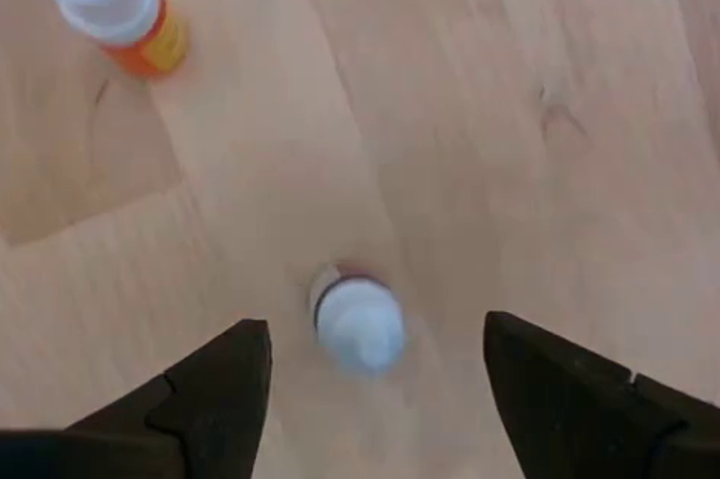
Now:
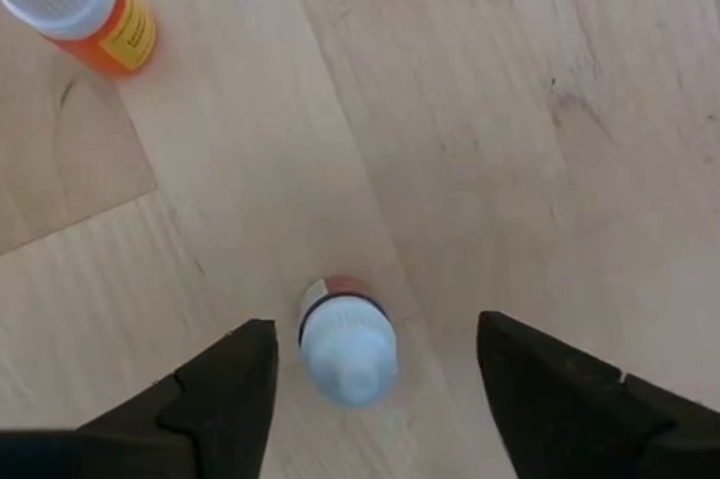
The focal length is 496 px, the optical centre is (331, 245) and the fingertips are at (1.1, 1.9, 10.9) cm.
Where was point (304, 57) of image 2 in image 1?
[318, 63]
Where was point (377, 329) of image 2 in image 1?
[387, 308]
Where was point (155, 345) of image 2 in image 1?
[175, 326]
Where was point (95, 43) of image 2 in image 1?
[138, 50]
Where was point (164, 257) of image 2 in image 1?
[187, 244]
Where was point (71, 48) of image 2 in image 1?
[116, 54]
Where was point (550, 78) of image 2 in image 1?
[539, 89]
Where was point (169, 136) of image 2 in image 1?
[195, 133]
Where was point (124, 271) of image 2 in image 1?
[150, 256]
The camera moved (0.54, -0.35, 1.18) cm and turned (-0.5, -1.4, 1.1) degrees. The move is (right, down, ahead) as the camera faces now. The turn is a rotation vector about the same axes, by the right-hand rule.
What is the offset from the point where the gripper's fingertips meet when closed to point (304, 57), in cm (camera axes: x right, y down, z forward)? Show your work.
Same point in image 1: (318, 63)
Lens distortion: small
Corrected for the turn = (318, 63) rotated by (0.5, 1.4, -1.1) degrees = (327, 58)
Disparity in x = 327 - 304 = 23 px
Pixels from centre = 327 - 331 = -4 px
Depth = (focal length × move right - pixels from centre × move ahead) / disparity = (496 × 0.54 - (-4) × 1.18) / 23 = (267.84 - (-4.72)) / 23 = 272.56 / 23 = 11.9 cm
Right of the camera = (x - centre x) × depth / focal length = (304 - 331) × 11.9 / 496 = -0.6 cm
Down from the camera = (y - centre y) × depth / focal length = (57 - 245) × 11.9 / 496 = -4.5 cm
Offset = (right, down, depth) - fingertips = (-0.6, -4.5, 11.9) - (1.1, 1.9, 10.9) = (-1.7, -6.4, 1.0) cm
Between the fingers? no
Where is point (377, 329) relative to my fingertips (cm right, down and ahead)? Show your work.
Same point in image 1: (387, 308)
Lens distortion: small
Corrected for the turn = (387, 308) rotated by (0.5, 1.4, -1.1) degrees = (400, 303)
Disparity in y = 303 - 329 = -26 px
Pixels from centre = 303 - 245 = 58 px
Depth = (focal length × move down - pixels from centre × move ahead) / disparity = (496 × (-0.35) - 58 × 1.18) / (-26) = (-173.6 - 68.44) / (-26) = -242.04 / (-26) = 9.3 cm
Right of the camera = (x - centre x) × depth / focal length = (377 - 331) × 9.3 / 496 = 0.9 cm
Down from the camera = (y - centre y) × depth / focal length = (329 - 245) × 9.3 / 496 = 1.6 cm
Offset = (right, down, depth) - fingertips = (0.9, 1.6, 9.3) - (1.1, 1.9, 10.9) = (-0.2, -0.3, -1.6) cm
Between the fingers? yes
